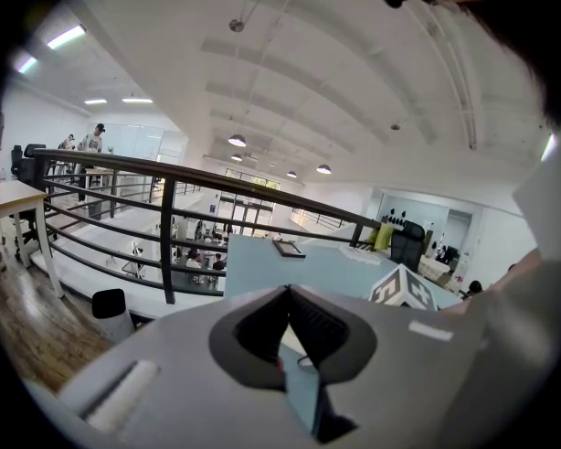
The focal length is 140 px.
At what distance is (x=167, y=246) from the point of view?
2.092 ft

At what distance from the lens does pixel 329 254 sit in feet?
2.299

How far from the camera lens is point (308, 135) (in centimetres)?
408.1

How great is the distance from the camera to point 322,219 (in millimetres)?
5106

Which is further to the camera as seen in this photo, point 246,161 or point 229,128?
point 246,161

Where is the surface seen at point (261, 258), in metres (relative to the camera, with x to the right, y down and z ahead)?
(-0.068, 0.123, 0.486)

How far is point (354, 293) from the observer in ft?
1.279

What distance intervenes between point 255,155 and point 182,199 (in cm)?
347.0

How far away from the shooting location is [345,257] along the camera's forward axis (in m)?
0.723

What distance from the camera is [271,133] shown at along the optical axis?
4241 millimetres

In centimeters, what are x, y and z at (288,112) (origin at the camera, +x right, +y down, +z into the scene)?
(21.7, -321.1, 324.9)

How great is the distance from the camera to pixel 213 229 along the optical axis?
592.6cm

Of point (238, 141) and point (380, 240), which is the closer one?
point (380, 240)

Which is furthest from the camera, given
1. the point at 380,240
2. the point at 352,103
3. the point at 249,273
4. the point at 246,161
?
the point at 246,161

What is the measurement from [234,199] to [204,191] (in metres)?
1.475

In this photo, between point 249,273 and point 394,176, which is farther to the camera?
point 394,176

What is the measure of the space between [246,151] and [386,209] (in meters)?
5.990

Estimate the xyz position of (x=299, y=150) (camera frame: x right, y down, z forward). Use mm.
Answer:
(761, -3018, 5103)

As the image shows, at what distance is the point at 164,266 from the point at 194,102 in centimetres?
421.5

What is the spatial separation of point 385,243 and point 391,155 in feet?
11.846

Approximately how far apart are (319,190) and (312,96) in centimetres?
366.5

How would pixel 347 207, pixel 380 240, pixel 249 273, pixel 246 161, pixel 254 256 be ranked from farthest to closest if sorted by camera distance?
1. pixel 246 161
2. pixel 347 207
3. pixel 380 240
4. pixel 254 256
5. pixel 249 273

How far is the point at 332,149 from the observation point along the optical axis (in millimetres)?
4503
